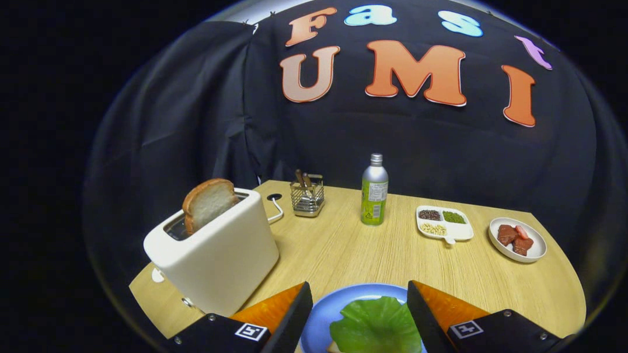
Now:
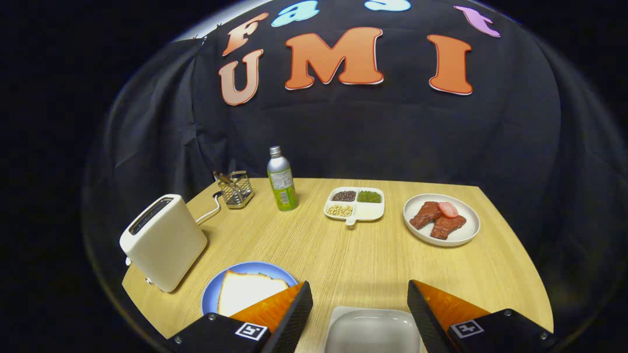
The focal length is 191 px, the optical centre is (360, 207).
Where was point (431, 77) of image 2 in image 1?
[505, 107]
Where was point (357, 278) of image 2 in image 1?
[470, 295]
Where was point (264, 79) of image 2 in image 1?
[338, 79]
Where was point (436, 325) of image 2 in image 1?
on the gripper
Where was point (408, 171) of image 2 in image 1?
[475, 194]
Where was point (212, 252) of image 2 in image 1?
[287, 268]
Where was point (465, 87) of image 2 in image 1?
[530, 119]
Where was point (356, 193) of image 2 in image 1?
[439, 213]
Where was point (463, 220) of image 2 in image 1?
[532, 242]
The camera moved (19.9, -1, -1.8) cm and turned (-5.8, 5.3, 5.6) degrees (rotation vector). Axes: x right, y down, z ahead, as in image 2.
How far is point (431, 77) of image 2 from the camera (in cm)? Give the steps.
Match in image 1: (505, 107)
Lens distortion: too large to triangulate
Depth ≈ 45.5 cm
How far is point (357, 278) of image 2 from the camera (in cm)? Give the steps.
Match in image 1: (470, 295)
Lens distortion: too large to triangulate
Depth ≈ 33.1 cm
